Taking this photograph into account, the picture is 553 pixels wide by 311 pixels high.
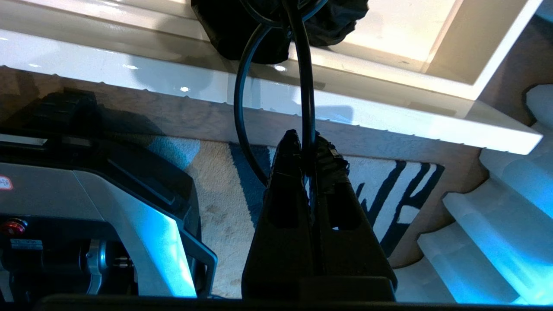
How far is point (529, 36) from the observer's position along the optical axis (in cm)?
61.4

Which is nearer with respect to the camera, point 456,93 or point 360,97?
point 360,97

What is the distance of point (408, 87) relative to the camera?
8.85 inches

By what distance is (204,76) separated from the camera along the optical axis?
0.152m

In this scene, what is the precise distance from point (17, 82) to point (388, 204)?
92.1 centimetres

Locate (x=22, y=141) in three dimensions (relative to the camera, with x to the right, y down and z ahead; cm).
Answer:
(-35.4, -2.1, 38.6)

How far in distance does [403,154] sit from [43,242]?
2.542 feet

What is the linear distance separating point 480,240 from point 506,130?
69.9 centimetres

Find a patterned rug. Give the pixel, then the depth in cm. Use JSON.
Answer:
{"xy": [389, 194], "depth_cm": 80.5}

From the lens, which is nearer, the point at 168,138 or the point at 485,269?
the point at 168,138

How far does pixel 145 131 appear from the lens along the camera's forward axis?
0.613 metres

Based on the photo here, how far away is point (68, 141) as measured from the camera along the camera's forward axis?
0.410 metres

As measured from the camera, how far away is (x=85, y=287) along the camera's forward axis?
542mm

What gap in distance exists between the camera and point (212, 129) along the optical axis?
63.0cm

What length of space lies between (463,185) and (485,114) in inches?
29.75

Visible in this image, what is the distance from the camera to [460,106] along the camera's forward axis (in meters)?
0.214

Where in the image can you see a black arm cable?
(303, 86)

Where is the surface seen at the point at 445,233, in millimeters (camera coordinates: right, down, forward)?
(524, 241, 866)

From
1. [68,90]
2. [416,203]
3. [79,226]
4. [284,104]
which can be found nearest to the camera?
[284,104]
